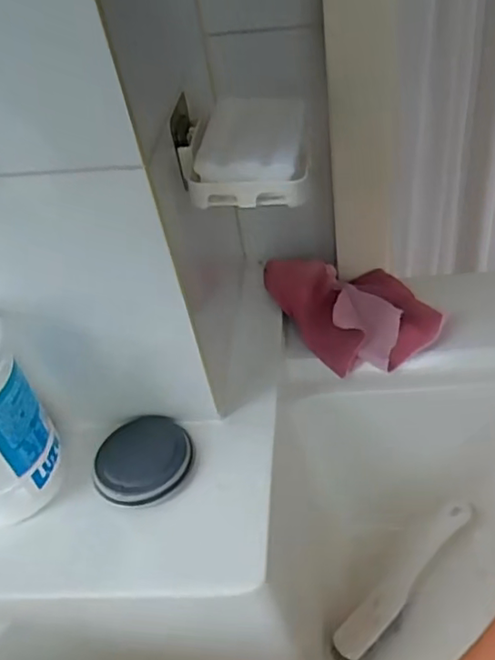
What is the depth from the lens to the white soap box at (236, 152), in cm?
44.0
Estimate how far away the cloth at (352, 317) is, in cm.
63.0
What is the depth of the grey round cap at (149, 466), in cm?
49.5
